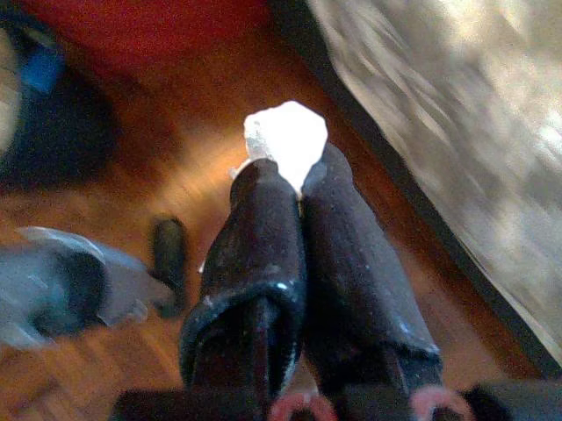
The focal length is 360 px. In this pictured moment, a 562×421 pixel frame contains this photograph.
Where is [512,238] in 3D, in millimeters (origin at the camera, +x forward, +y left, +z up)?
(353, -236, -31)

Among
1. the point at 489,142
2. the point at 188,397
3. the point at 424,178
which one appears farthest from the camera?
the point at 424,178

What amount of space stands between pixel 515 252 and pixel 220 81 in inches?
20.78

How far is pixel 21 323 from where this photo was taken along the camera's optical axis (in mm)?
295

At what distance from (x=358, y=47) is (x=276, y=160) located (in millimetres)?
338

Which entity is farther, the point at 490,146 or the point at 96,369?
the point at 96,369

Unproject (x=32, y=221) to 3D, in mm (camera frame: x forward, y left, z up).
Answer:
(692, 486, -27)

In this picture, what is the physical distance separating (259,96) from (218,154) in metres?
0.13

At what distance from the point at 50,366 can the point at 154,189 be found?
403mm

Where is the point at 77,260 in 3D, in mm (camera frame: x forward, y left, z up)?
(330, 189, -49)

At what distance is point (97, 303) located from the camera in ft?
1.13

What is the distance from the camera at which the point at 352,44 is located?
0.37 metres

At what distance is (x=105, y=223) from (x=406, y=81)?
58.8 centimetres

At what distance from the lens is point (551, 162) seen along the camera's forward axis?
9.96 inches

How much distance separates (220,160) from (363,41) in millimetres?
370

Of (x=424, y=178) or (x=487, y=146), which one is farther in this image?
(x=424, y=178)

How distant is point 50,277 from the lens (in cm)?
30.5

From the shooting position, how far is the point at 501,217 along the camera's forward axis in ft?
1.14

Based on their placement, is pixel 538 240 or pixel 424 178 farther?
pixel 424 178

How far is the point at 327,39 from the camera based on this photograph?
0.41 metres

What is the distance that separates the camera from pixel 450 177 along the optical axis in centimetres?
38.5

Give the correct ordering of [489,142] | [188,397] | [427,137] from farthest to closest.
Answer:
[427,137] → [489,142] → [188,397]

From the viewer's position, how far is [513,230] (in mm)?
343
